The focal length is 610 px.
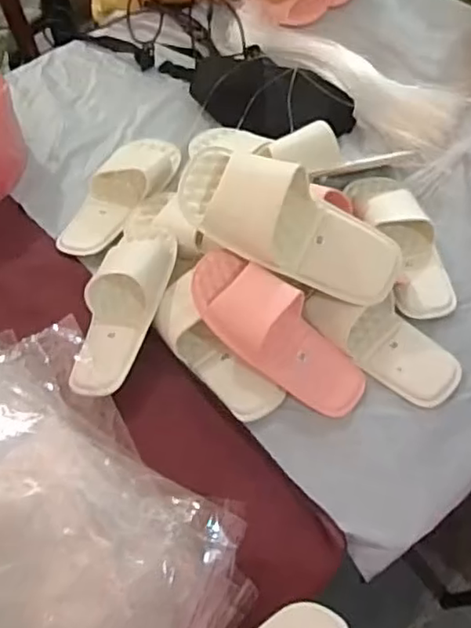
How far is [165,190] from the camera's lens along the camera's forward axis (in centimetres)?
85.2

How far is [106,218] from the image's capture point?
841mm

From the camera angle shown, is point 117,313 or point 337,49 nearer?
point 117,313

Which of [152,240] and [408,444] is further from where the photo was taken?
[152,240]

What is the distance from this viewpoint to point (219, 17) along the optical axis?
1058 millimetres

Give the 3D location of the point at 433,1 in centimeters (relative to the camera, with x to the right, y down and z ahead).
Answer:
(35.3, -55.6, 109.4)

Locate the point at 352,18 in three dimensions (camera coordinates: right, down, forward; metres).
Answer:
(0.208, -0.525, 1.094)

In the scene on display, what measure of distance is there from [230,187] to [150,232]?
14.2 cm

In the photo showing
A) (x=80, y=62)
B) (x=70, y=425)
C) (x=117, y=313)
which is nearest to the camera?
(x=70, y=425)

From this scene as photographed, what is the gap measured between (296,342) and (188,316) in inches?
5.12

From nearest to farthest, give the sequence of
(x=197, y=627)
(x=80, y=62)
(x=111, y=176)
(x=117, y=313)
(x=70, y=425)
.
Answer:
(x=197, y=627) → (x=70, y=425) → (x=117, y=313) → (x=111, y=176) → (x=80, y=62)

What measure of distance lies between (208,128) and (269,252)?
327mm

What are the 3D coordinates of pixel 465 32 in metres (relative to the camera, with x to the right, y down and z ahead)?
(0.391, -0.479, 1.046)

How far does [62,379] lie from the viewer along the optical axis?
692 millimetres

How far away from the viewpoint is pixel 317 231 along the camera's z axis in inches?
27.46

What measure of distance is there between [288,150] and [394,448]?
14.58 inches

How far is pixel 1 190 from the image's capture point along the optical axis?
881mm

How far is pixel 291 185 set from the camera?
686mm

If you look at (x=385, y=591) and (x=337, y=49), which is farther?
(x=385, y=591)

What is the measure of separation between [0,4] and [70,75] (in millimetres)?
469

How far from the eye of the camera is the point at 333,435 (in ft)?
2.14

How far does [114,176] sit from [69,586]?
55.1cm

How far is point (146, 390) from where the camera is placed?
681 millimetres
